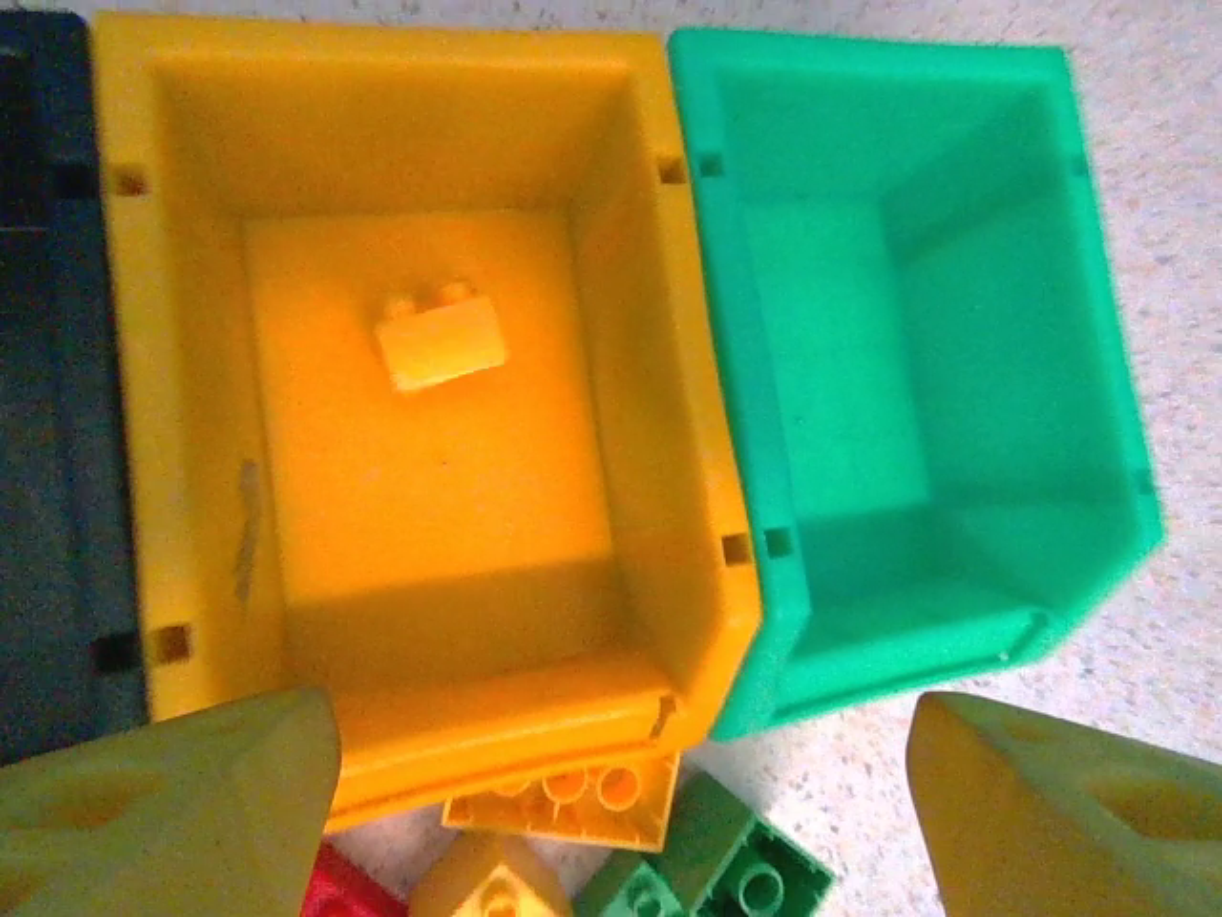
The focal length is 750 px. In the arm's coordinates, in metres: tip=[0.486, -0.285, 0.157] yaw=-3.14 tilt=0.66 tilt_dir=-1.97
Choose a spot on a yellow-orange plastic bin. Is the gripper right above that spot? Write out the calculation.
Yellow-orange plastic bin: at (499, 554)
Spot straight below the gripper: (490, 626)
Offset right in the image ≈ 0.002 m
Offset up in the image ≈ 0.021 m
Image right, in the arm's axes = (cos(yaw), sin(yaw)) = (cos(-3.14), sin(-3.14)) = (-1.000, -0.002)
Image up, in the arm's axes = (-sin(yaw), cos(yaw)) = (0.002, -1.000)
Move = offset right * image right + offset up * image up = 0.002 * (-1.000, -0.002) + 0.021 * (0.002, -1.000) = (-0.002, -0.021) m
Goal = tip + move = (0.486, -0.285) + (-0.002, -0.021) = (0.484, -0.306) m
Distance to move = sqrt((-0.002)^2 + (-0.021)^2) = 0.021 m
Lined up (within 0.02 m)? 0.021 >= 0.02, so no
